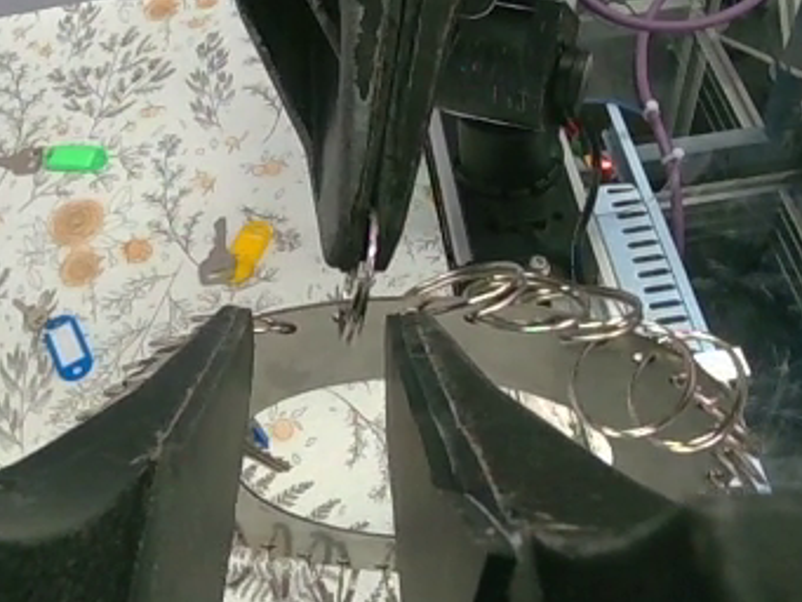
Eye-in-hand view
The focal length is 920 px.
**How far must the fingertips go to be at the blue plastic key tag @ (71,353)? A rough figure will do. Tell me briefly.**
Estimated at 44 centimeters.

